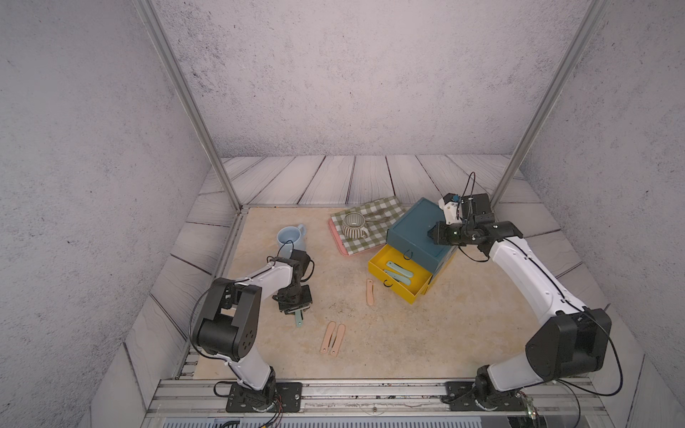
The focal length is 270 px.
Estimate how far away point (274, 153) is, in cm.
107.4
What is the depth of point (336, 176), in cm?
115.1
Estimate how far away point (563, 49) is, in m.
0.80
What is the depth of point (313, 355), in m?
0.82
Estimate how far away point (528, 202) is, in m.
1.02
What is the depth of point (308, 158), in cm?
109.5
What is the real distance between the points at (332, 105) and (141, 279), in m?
0.77
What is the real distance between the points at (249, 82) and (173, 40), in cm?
21.8
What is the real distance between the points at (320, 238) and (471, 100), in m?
0.75
